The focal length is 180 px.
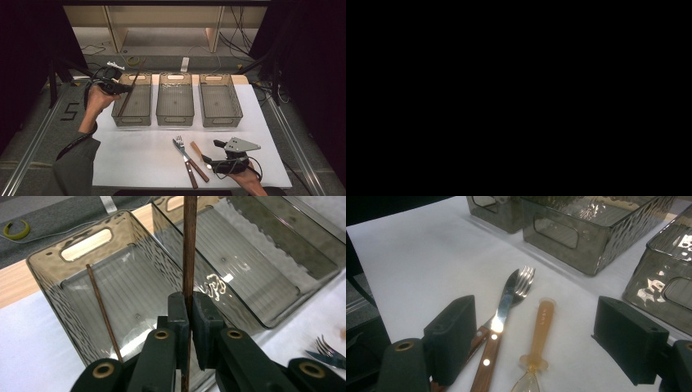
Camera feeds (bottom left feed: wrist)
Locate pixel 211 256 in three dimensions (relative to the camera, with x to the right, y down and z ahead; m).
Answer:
(0.074, -0.069, 0.331)

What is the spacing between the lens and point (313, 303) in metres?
0.301

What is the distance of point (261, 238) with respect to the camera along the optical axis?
32.1 centimetres

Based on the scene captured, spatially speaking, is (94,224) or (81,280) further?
(81,280)

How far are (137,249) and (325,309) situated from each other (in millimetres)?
345

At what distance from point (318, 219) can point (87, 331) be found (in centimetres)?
51.3

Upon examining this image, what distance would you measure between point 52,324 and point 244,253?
0.350 meters

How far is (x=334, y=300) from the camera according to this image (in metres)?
0.307

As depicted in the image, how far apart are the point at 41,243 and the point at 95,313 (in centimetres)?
114.5

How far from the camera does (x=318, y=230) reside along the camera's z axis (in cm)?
27.7

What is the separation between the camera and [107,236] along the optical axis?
0.937 feet

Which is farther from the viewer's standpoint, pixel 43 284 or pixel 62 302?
pixel 62 302

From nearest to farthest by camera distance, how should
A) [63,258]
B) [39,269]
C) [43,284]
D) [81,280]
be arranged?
[43,284]
[39,269]
[63,258]
[81,280]

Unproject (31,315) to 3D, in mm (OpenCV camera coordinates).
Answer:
(-216, 34, 269)

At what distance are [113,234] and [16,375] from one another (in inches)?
9.48

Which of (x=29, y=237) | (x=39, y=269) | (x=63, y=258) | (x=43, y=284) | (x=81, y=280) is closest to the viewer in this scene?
(x=43, y=284)

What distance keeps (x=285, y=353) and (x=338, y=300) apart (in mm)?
148

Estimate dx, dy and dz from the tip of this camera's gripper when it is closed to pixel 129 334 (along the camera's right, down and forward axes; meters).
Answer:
(-0.073, 0.055, 0.151)

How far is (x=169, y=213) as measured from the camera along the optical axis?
337mm

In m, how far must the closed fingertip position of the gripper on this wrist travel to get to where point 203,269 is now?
0.152

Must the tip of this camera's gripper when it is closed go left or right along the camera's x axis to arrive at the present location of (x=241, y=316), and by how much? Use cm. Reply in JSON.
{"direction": "right", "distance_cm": 8.1}

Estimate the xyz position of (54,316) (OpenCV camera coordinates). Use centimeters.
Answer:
(-18.2, 3.5, 27.1)

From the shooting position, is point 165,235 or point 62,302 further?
point 165,235

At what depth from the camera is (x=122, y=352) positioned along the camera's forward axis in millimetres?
253

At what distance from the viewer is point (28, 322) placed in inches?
10.40

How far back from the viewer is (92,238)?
27.2cm

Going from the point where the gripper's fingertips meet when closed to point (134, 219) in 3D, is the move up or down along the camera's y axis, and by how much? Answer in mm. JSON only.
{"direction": "up", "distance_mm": 118}
